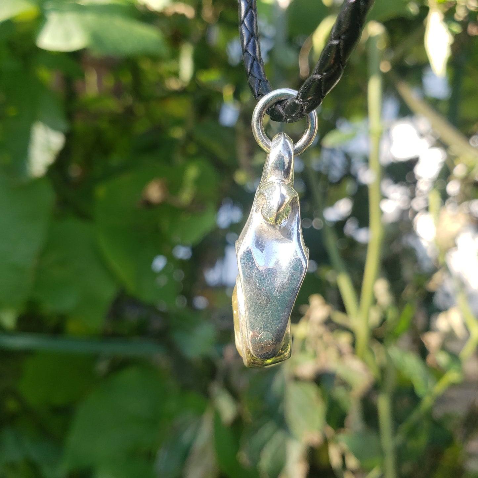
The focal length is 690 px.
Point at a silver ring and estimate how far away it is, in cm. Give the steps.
Pixel: (260, 119)
Opposite edges: (255, 106), (313, 139)
Apparent span = sqrt((313 - 255)^2 + (139 - 106)^2) = 67 px
Real span: about 1.0 cm
Distance from the camera = focal length * real span / apparent span = 690 * 1.0 / 67 = 10.3 cm
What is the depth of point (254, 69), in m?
0.107
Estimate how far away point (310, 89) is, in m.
0.099
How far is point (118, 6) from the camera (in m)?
0.155
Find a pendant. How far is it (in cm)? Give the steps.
Pixel: (270, 249)
Opposite edges: (259, 366), (285, 90)
Apparent span = sqrt((285 - 259)^2 + (366 - 90)^2) = 277 px
Real span: about 3.9 cm
Distance from the camera = focal length * real span / apparent span = 690 * 3.9 / 277 = 9.7 cm
